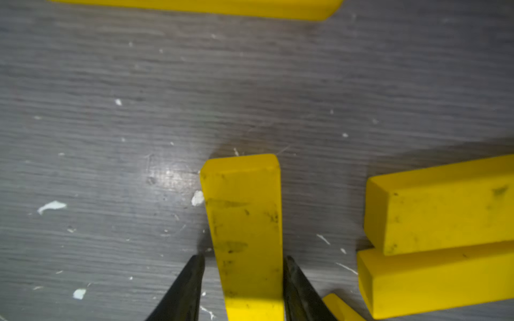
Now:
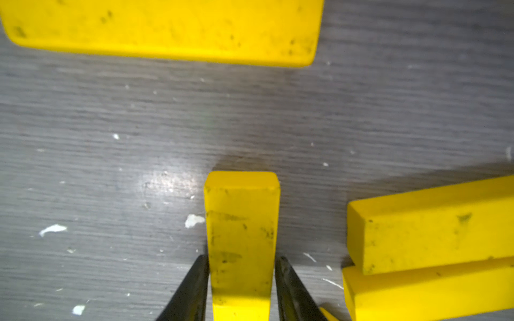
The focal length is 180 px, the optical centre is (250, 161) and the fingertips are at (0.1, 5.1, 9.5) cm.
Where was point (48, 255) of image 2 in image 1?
[47, 234]
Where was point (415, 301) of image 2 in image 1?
[438, 284]
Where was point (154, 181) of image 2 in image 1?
[159, 153]
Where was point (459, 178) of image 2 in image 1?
[490, 152]
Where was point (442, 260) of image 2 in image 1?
[471, 239]
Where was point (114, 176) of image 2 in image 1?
[117, 148]
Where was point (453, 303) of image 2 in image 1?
[479, 288]
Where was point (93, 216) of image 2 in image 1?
[94, 192]
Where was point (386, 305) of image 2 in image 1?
[407, 289]
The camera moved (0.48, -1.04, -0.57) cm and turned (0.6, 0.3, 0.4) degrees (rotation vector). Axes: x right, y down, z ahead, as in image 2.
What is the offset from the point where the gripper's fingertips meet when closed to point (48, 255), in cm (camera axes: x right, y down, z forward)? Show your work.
Match in image 1: (47, 234)
Lens distortion: small, but non-square pixels can throw off triangulation
Estimated depth ≈ 9.7 cm
Right of the camera ≈ -11.0 cm
Down from the camera ≈ 4.8 cm
From the fingertips = (right, down, depth) - fingertips = (-11.0, 4.8, 9.7) - (0.1, 5.1, 9.5) = (-11.1, -0.3, 0.2) cm
Would the fingertips close on that exact spot? no
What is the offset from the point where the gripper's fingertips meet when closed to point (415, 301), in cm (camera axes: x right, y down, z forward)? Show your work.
Match in image 1: (438, 284)
Lens distortion: small
Without the rotation = (438, 284) rotated by (-0.6, -0.3, -0.4) degrees = (438, 285)
Disparity in x = 438 - 415 = 23 px
Pixels from centre = 438 - 250 = 188 px
Depth = (focal length · move right - pixels from centre · move ahead) / disparity = (180 · 0.48 - 188 · (-0.57)) / 23 = (86.4 - (-107.16)) / 23 = 193.56 / 23 = 8.4 cm
Right of the camera ≈ 7.7 cm
Down from the camera ≈ 6.1 cm
From the fingertips = (right, down, depth) - fingertips = (7.7, 6.1, 8.4) - (0.1, 5.1, 9.5) = (7.6, 1.0, -1.1) cm
Would the fingertips close on that exact spot? no
